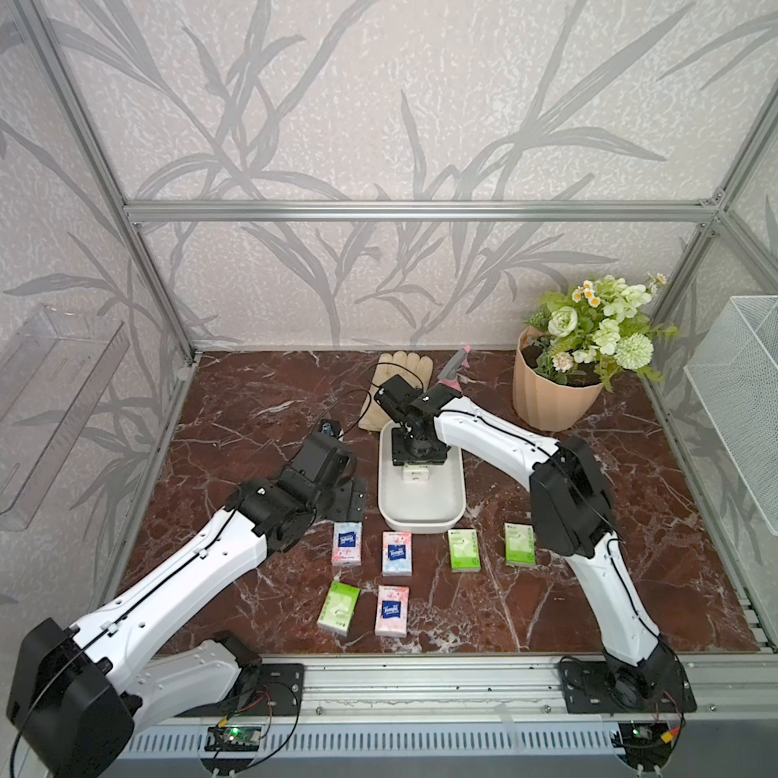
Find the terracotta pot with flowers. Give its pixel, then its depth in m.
(580, 340), 0.875 m
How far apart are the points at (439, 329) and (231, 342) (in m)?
0.545
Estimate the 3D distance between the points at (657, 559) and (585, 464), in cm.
45.2
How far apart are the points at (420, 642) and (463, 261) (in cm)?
77.5
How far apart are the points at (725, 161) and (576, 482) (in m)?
0.735
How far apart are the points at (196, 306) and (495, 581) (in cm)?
91.2
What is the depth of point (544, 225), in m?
1.016
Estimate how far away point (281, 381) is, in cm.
117.0
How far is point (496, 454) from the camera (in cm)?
62.9
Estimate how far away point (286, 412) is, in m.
1.109
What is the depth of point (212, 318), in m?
1.194
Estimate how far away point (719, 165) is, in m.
0.911
